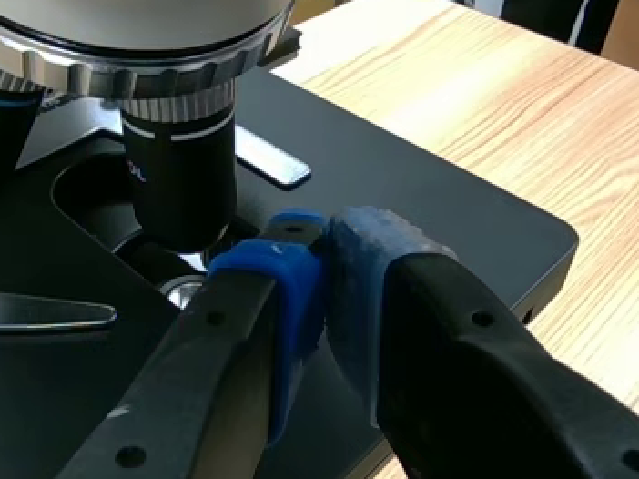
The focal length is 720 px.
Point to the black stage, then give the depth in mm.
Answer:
(44, 381), 131 mm

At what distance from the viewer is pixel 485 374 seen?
87mm

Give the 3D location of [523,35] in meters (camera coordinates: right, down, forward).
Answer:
(0.178, -0.179, 0.644)

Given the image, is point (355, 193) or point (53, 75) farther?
point (355, 193)

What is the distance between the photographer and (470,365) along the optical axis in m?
0.089

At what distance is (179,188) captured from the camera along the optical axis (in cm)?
14.3

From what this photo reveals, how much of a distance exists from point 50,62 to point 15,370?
6.1 centimetres

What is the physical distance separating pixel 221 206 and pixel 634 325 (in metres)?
0.319

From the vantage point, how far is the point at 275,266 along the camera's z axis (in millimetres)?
109

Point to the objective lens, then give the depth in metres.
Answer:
(179,172), 0.140 metres

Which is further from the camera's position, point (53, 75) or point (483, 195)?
point (483, 195)

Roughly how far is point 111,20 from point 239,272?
1.59 inches

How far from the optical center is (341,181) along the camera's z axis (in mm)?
181

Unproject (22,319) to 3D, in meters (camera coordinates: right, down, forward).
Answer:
(-0.060, 0.016, 0.140)

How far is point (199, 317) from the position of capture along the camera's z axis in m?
0.094

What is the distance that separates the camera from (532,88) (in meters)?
0.579

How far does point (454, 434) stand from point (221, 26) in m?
0.067

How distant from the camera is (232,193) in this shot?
155 mm

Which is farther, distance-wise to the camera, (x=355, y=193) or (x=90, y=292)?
(x=355, y=193)
